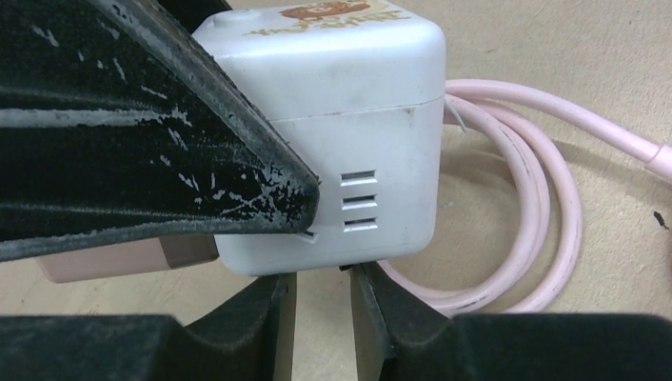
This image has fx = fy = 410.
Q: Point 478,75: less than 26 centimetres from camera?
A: Yes.
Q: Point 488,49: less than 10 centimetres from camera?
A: No.
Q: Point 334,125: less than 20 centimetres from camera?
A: Yes.
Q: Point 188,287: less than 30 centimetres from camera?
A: Yes.
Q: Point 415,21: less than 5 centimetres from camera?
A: No.
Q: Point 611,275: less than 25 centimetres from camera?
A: Yes.
